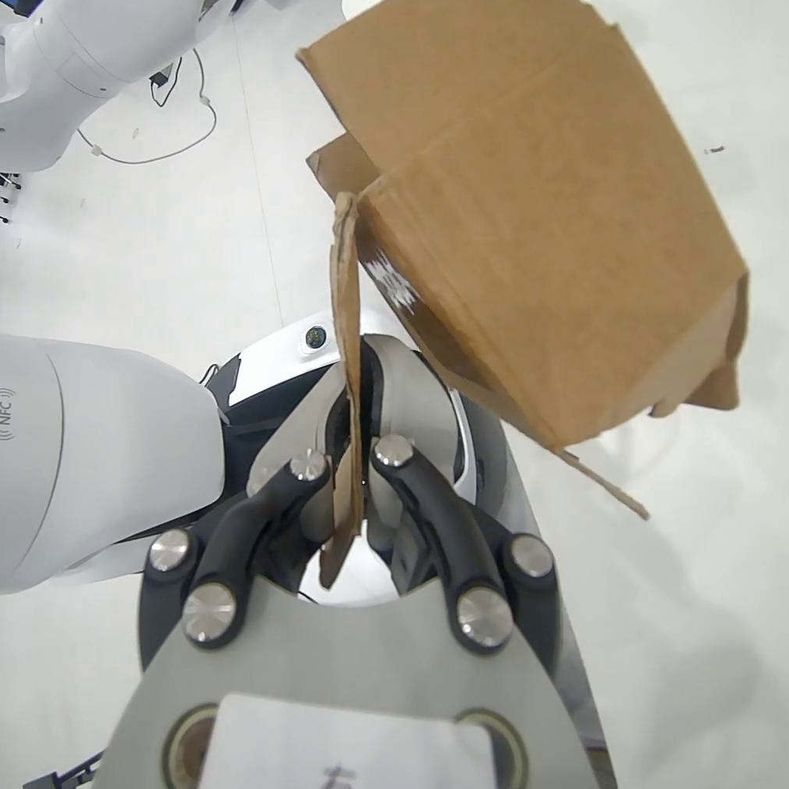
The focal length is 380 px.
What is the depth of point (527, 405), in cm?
8.5
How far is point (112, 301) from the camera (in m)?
2.337
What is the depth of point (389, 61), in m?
0.079
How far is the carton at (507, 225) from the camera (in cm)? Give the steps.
Actual size ≈ 8.8 cm
Opposite edges: (335, 311), (682, 140)
Apparent size = √((682 - 335)² + (311 - 140)²) = 387 px
Depth = focal length · actual size / apparent size = 380 · 8.8 / 387 = 8.6 cm
